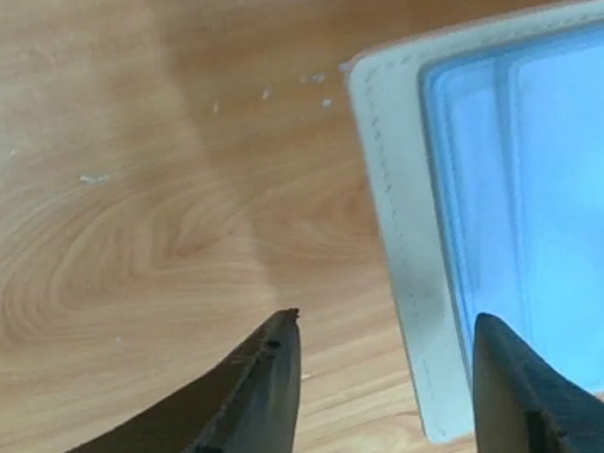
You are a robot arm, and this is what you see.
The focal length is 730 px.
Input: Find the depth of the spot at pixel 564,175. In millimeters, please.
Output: 134
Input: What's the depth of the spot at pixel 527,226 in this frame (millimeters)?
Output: 141
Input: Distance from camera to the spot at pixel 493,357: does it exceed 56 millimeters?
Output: Yes.
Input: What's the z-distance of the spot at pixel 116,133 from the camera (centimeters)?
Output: 20.4
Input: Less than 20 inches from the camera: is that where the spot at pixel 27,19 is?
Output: Yes.
